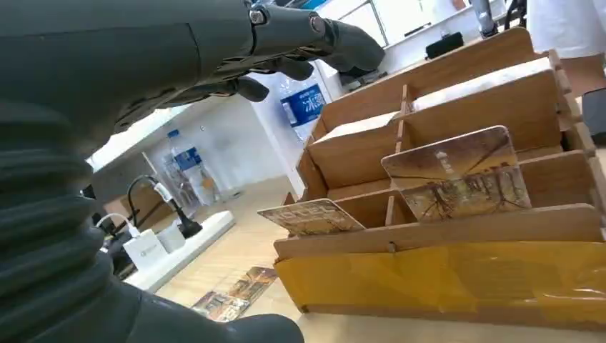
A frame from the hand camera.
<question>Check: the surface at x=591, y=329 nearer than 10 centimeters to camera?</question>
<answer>No.</answer>
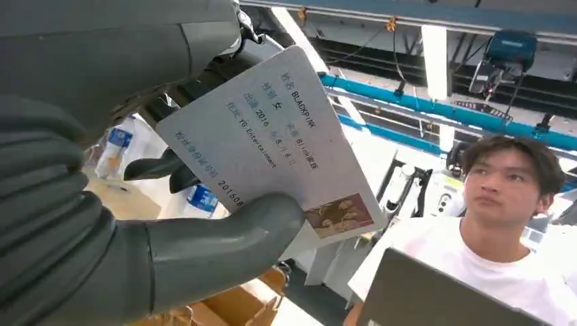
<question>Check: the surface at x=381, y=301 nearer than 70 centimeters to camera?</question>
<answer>Yes.</answer>
